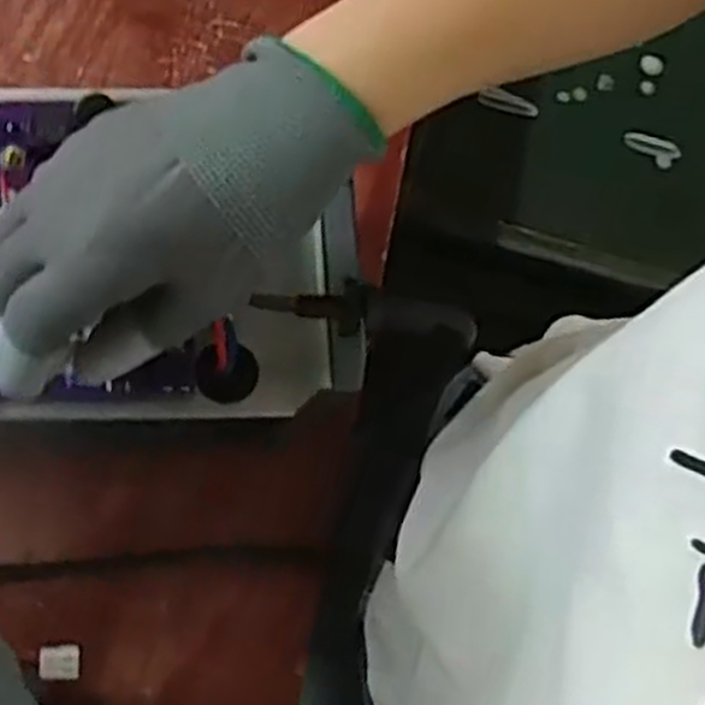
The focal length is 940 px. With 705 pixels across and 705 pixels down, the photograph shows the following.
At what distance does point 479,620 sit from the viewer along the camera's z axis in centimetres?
32.9

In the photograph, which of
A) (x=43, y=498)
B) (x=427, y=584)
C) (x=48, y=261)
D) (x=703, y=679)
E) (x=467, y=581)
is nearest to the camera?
(x=703, y=679)

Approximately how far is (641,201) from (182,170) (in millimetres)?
546

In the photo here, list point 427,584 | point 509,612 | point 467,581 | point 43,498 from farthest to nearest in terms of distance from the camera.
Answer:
point 43,498
point 427,584
point 467,581
point 509,612

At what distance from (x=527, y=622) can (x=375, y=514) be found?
28.7cm

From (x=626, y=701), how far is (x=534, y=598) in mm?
52

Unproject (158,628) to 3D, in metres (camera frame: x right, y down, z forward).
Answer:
(-0.103, 0.144, 0.497)

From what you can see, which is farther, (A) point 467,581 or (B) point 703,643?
(A) point 467,581

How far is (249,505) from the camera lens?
1.841ft

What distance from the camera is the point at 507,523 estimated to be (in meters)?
0.33

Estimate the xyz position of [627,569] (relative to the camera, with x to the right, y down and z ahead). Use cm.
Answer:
(6.9, 5.5, 26.7)

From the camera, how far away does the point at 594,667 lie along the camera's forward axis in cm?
26.5

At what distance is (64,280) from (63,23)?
0.34 m

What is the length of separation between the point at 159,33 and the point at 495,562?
0.39 meters

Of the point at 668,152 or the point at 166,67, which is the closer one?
the point at 166,67

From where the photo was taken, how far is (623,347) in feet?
1.00

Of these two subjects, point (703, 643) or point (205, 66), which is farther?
point (205, 66)

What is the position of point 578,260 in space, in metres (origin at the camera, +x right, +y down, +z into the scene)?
(0.153, -0.066, 0.693)

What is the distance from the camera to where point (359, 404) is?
592 mm

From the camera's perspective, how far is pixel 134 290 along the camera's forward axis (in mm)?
292

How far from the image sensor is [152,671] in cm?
49.4

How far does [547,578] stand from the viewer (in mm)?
296

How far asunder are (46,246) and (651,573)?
0.19m
